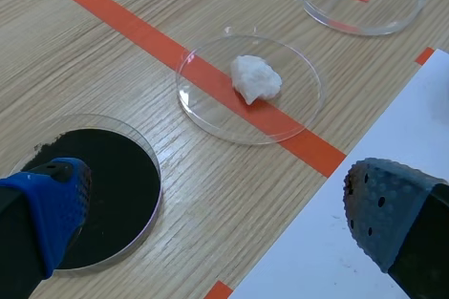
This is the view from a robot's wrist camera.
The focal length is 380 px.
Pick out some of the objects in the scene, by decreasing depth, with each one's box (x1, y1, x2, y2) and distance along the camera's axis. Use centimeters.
petri dish: [176, 32, 325, 145], 23.0 cm
white rock: [230, 55, 283, 105], 21.8 cm
petri dish: [2, 115, 161, 272], 19.1 cm

